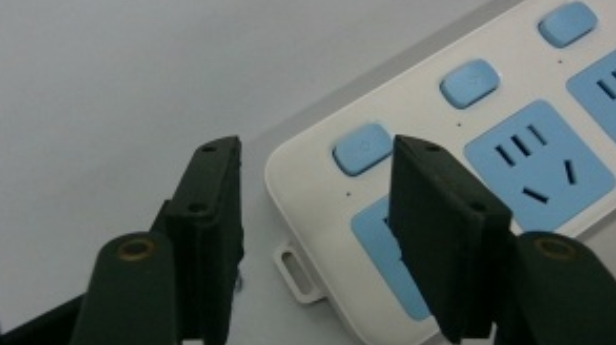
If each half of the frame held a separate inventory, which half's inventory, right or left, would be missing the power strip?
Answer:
left
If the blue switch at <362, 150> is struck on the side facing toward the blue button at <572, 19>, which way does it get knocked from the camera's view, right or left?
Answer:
left
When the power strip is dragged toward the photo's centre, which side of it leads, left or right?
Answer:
left
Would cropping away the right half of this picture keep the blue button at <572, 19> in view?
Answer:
no
